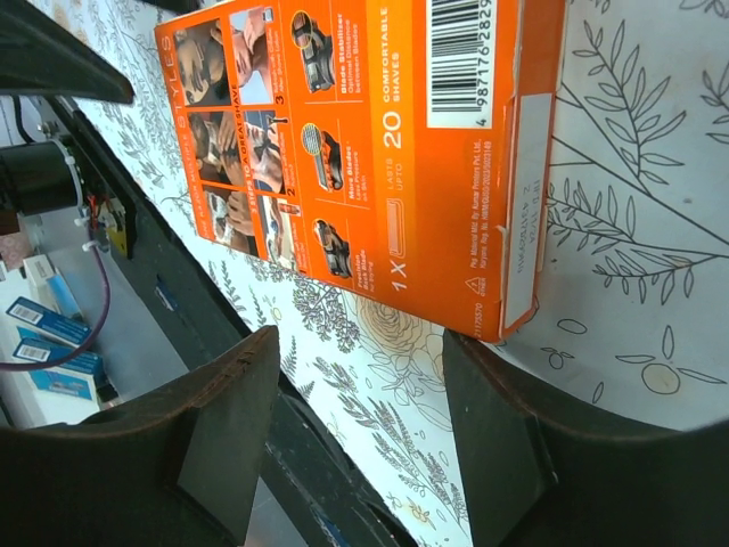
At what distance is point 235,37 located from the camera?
6.20 inches

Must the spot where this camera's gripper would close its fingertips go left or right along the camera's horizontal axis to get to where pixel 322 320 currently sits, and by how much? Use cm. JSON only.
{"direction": "left", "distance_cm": 2.0}

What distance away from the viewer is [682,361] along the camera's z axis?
11.4cm

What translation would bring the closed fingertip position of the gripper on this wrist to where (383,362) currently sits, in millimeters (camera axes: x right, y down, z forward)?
(10, 19, 53)

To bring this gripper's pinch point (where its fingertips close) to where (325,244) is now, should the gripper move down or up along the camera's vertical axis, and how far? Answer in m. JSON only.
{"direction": "up", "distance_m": 0.031}

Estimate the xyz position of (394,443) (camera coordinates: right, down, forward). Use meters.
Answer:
(0.014, 0.080, 0.217)

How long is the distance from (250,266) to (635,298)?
0.652 feet

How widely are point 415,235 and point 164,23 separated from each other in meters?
0.150

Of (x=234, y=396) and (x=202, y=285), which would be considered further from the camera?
(x=202, y=285)

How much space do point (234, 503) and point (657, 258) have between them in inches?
4.56

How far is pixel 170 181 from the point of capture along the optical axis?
0.299m

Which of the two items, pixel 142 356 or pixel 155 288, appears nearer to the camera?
pixel 155 288

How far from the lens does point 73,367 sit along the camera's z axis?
0.689 meters

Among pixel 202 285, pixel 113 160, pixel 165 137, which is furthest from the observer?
pixel 113 160

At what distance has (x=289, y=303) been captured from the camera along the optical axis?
9.53 inches

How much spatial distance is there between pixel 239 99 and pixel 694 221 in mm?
149

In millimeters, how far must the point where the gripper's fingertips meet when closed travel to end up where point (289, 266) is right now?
50

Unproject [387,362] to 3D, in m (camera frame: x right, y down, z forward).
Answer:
(0.010, 0.038, 0.199)

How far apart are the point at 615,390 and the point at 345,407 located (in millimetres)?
141

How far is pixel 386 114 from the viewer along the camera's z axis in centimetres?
12.2

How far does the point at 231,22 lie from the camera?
0.156 m

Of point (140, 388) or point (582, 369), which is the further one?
point (140, 388)

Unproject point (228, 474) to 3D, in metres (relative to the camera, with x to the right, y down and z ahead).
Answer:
(-0.029, 0.041, 0.094)

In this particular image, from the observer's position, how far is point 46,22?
0.159 metres

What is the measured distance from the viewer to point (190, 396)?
0.283 feet

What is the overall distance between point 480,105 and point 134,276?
0.418 metres

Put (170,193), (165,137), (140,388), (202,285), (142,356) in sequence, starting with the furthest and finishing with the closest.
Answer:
(140,388), (142,356), (202,285), (170,193), (165,137)
